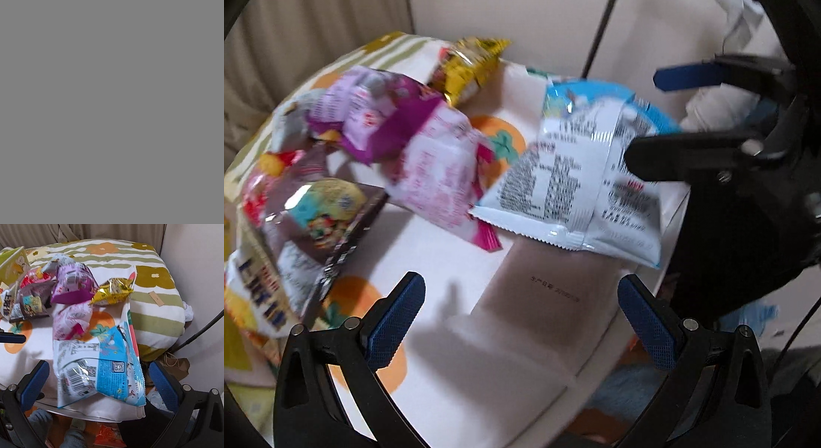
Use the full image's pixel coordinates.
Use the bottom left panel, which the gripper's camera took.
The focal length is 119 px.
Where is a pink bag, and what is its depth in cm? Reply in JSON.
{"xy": [71, 320], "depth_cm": 21.1}
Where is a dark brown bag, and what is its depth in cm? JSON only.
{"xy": [34, 304], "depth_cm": 22.2}
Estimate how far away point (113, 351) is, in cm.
13.9
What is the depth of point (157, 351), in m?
0.530
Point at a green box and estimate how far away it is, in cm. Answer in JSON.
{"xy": [3, 277], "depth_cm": 28.0}
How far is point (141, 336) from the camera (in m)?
0.495
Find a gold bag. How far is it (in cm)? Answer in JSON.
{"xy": [113, 291], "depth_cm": 21.7}
